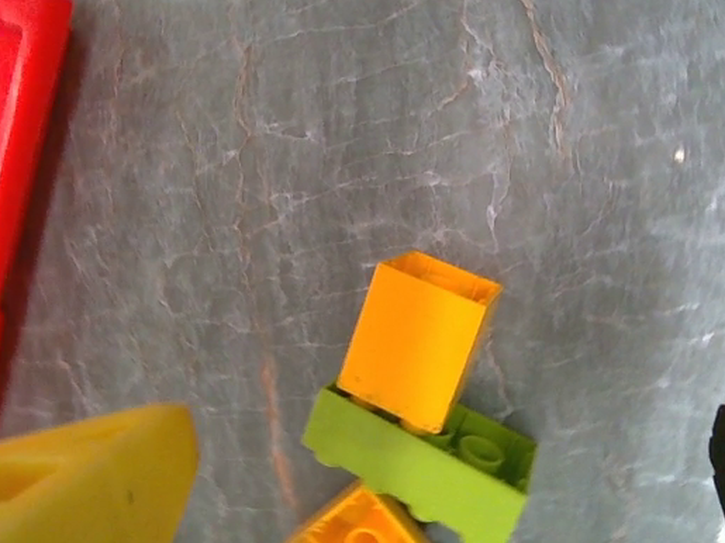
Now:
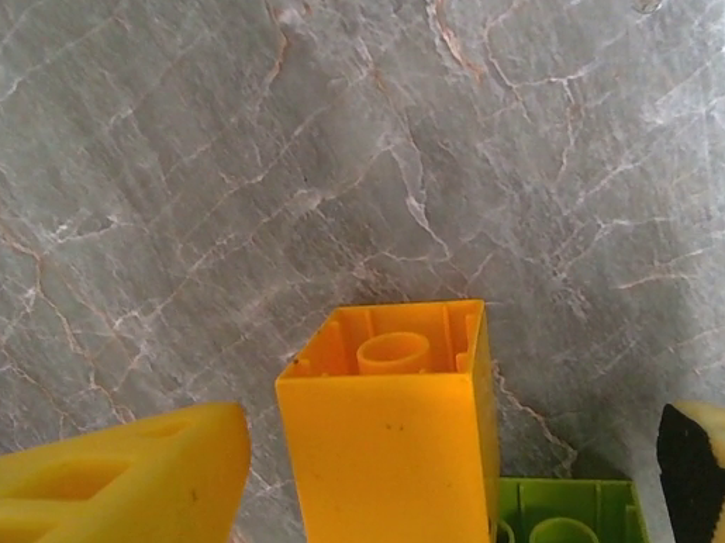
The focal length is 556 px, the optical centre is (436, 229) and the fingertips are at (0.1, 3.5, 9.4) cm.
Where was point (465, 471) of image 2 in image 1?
[454, 360]
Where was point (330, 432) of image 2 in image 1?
[392, 305]
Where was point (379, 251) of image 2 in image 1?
[456, 228]
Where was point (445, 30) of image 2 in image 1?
[558, 123]
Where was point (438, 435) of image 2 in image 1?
[450, 334]
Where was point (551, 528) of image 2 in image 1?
[476, 440]
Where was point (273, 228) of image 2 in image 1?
[401, 185]
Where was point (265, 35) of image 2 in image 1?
[456, 77]
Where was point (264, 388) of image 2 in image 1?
[341, 279]
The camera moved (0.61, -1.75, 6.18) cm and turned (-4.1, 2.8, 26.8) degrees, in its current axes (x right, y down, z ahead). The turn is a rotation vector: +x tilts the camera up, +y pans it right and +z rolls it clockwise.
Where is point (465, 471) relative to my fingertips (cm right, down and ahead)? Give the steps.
In image 1: (454, 360)
Lens distortion: small
With the camera's turn undone = (454, 360) rotated by (4.1, -2.8, -26.8) degrees = (475, 304)
Shift in y = 304 - 471 = -167 px
Pixels from centre = 304 - 229 = 75 px
Depth = (focal length * move down - pixels from centre * move ahead) / shift = (556 * (-1.75) - 75 * 6.18) / (-167) = (-973 - 463.5) / (-167) = -1436.5 / (-167) = 8.6 cm
Right of the camera = (x - centre x) * depth / focal length = (465 - 436) * 8.6 / 556 = 0.4 cm
Down from the camera = (y - centre y) * depth / focal length = (471 - 229) * 8.6 / 556 = 3.7 cm
From the fingertips = (right, down, depth) - fingertips = (0.4, 3.7, 8.6) - (0.1, 3.5, 9.4) = (0.3, 0.2, -0.8) cm
Would closing now pinch that exact spot? yes
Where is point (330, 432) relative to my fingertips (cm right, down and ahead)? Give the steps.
In image 1: (392, 305)
Lens distortion: small
With the camera's turn undone = (392, 305) rotated by (4.1, -2.8, -26.8) degrees = (396, 284)
Shift in y = 284 - 432 = -148 px
Pixels from centre = 284 - 229 = 55 px
Depth = (focal length * move down - pixels from centre * move ahead) / shift = (556 * (-1.75) - 55 * 6.18) / (-148) = (-973 - 339.9) / (-148) = -1312.9 / (-148) = 8.9 cm
Right of the camera = (x - centre x) * depth / focal length = (330 - 436) * 8.9 / 556 = -1.7 cm
Down from the camera = (y - centre y) * depth / focal length = (432 - 229) * 8.9 / 556 = 3.2 cm
From the fingertips = (right, down, depth) - fingertips = (-1.7, 3.2, 8.9) - (0.1, 3.5, 9.4) = (-1.8, -0.3, -0.5) cm
Would closing now pinch that exact spot? yes
